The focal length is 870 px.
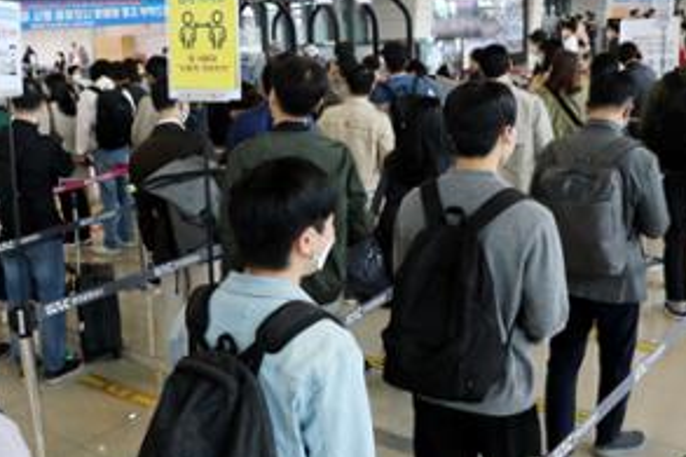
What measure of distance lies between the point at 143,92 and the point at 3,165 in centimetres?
336

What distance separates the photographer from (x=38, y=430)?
3.19m

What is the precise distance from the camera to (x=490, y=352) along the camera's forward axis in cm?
249

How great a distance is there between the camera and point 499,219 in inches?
98.2

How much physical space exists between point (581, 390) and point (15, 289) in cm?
326

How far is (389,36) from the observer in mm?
17993

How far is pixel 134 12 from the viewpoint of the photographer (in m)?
10.6

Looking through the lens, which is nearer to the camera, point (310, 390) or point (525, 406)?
point (310, 390)

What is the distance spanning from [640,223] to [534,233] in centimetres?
123

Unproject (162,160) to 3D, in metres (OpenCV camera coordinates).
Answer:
(-0.98, -0.37, 4.65)

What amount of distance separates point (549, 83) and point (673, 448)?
8.40 feet

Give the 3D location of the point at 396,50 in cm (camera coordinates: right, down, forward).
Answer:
(35, -119, 598)

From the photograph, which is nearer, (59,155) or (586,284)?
(586,284)

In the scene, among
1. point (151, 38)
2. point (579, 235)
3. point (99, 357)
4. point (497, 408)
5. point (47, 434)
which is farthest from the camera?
point (151, 38)

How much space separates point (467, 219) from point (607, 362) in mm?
1658

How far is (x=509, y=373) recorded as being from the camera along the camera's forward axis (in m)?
2.57

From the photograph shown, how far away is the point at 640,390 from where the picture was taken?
4873 mm

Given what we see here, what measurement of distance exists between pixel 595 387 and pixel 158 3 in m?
7.95

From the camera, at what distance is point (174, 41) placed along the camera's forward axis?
3494mm

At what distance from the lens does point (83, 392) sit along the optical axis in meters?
4.84

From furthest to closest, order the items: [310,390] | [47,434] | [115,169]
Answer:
[115,169]
[47,434]
[310,390]

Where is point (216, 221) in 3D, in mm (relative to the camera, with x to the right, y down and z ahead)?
(-635, -33, 4289)

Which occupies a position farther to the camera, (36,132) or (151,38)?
(151,38)
